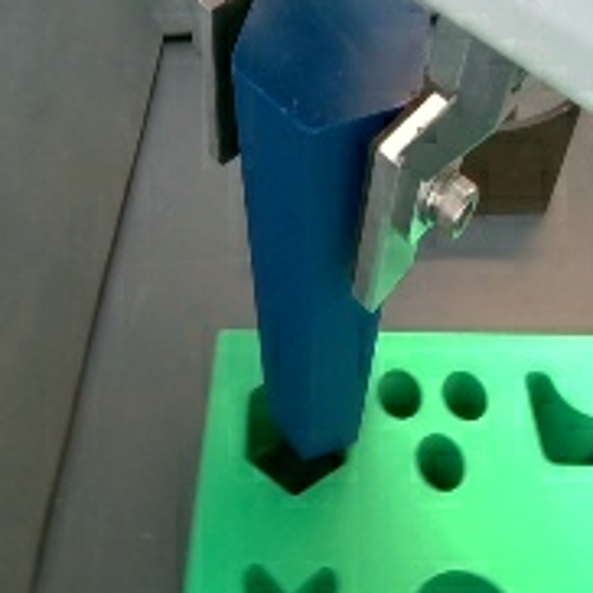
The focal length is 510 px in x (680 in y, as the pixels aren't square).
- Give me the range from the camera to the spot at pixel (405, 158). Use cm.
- Roughly 11.5 centimetres.
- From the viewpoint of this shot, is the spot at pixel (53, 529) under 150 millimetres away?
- No.
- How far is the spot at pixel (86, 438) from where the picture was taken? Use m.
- I'd say 0.300 metres.
